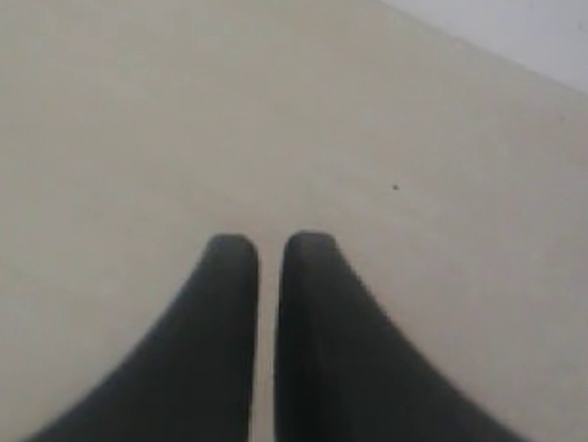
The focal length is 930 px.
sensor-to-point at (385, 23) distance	609 millimeters
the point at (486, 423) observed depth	75 millimeters
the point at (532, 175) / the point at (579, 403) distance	159 millimeters
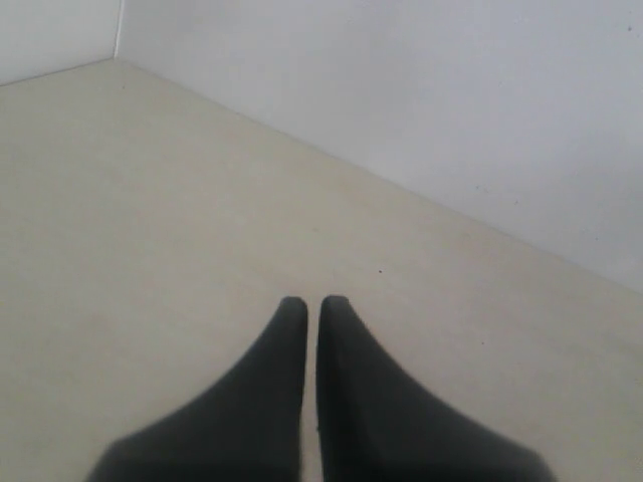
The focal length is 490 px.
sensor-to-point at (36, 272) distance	334 millimeters
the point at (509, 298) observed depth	498 millimeters
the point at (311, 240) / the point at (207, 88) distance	301 millimeters
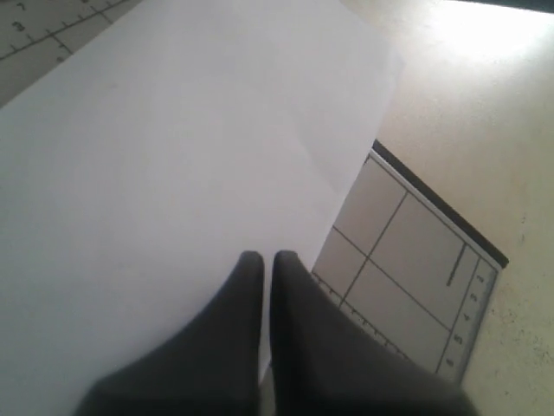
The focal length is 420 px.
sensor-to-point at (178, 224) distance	134 millimeters
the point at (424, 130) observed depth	233 millimeters
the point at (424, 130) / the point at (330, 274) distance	122 millimeters
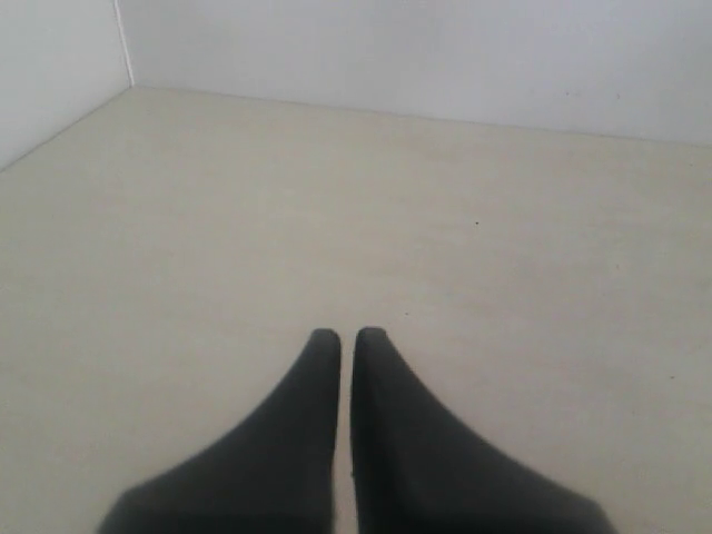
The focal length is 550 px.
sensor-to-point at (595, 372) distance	319 millimeters
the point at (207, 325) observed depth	353 millimeters
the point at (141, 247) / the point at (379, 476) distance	393 millimeters
